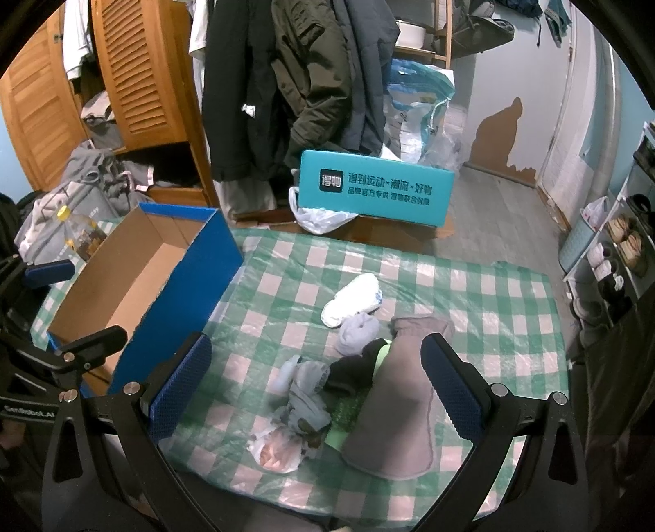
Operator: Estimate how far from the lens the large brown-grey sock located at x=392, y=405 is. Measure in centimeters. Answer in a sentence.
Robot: From the viewpoint of this photo, the large brown-grey sock located at x=392, y=405 is 23.1 centimeters away.
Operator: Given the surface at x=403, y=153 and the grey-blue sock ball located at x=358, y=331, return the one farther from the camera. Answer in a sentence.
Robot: Checking the surface at x=403, y=153 against the grey-blue sock ball located at x=358, y=331, the farther from the camera turns out to be the surface at x=403, y=153.
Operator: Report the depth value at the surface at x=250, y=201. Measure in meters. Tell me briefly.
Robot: The depth of the surface at x=250, y=201 is 0.875 meters.
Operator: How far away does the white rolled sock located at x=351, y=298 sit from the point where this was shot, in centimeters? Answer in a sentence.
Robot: The camera is separated from the white rolled sock located at x=351, y=298 by 33.4 centimeters.
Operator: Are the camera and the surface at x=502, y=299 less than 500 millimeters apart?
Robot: yes
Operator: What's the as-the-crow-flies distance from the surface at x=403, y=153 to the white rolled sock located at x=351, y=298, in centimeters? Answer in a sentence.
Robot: From the surface at x=403, y=153 to the white rolled sock located at x=351, y=298 it is 37.3 centimeters.
